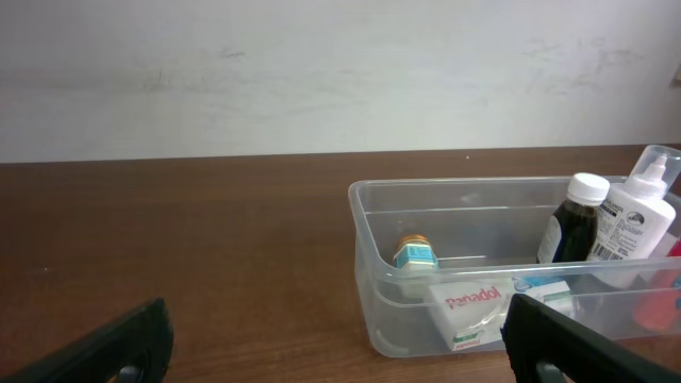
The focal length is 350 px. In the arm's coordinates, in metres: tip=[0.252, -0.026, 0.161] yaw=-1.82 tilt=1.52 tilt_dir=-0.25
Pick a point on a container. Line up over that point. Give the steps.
Container: at (479, 216)
Going straight down, the gripper lands: below the image
Error right in the image ≈ 0.147 m
Error up in the image ≈ 0.228 m
Image right, in the arm's axes = (cos(yaw), sin(yaw)) = (cos(-1.82), sin(-1.82)) = (-0.247, -0.969)
Image up, in the arm's axes = (-sin(yaw), cos(yaw)) = (0.969, -0.247)
Move = error right * image right + error up * image up = 0.147 * (-0.247, -0.969) + 0.228 * (0.969, -0.247) = (0.185, -0.199) m
Goal = tip + move = (0.252, -0.026) + (0.185, -0.199) = (0.437, -0.225) m
Length of the move = sqrt(0.185^2 + (-0.199)^2) = 0.272 m
Lined up before the move (within 0.02 m)? 0.272 >= 0.02, so no
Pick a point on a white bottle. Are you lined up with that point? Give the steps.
White bottle: at (636, 214)
Going straight down, the gripper lands: below the image
Error right in the image ≈ 0.281 m
Error up in the image ≈ 0.202 m
Image right, in the arm's axes = (cos(yaw), sin(yaw)) = (cos(-1.82), sin(-1.82)) = (-0.247, -0.969)
Image up, in the arm's axes = (-sin(yaw), cos(yaw)) = (0.969, -0.247)
Move = error right * image right + error up * image up = 0.281 * (-0.247, -0.969) + 0.202 * (0.969, -0.247) = (0.126, -0.322) m
Goal = tip + move = (0.252, -0.026) + (0.126, -0.322) = (0.378, -0.348) m
Length of the move = sqrt(0.126^2 + (-0.322)^2) = 0.346 m
Lined up (within 0.02 m)? 0.346 >= 0.02, so no
